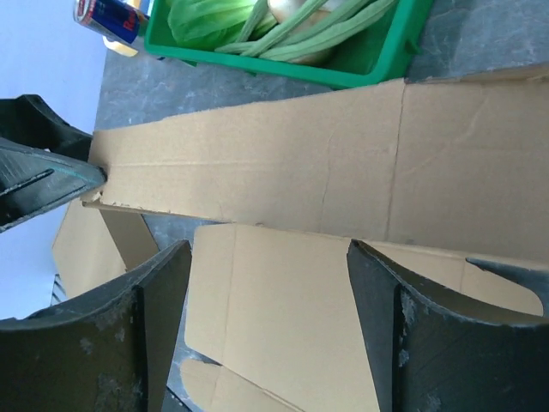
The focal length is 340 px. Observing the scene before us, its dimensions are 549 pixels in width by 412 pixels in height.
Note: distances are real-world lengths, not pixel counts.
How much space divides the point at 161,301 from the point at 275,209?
0.063 metres

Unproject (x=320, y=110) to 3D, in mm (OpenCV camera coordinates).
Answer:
(20, -41, 143)

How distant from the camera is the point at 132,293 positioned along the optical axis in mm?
89

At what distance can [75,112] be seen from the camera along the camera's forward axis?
0.725 meters

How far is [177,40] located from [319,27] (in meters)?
0.222

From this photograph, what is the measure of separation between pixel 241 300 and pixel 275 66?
0.264 m

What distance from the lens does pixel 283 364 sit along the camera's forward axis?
36.1 centimetres

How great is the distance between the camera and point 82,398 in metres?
0.068

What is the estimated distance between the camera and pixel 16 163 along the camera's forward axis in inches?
9.40

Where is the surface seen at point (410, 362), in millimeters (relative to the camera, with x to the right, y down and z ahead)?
(35, 40, 85)

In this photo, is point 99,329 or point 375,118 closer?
point 99,329

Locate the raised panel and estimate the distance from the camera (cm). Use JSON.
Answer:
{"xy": [283, 163], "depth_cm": 15.1}

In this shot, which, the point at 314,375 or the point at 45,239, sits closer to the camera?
the point at 314,375

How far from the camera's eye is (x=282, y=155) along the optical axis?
0.151 m

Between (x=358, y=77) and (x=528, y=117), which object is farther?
(x=358, y=77)

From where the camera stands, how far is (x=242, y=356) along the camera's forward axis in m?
0.398

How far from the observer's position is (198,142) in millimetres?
189

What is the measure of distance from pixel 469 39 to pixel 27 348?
0.332 metres
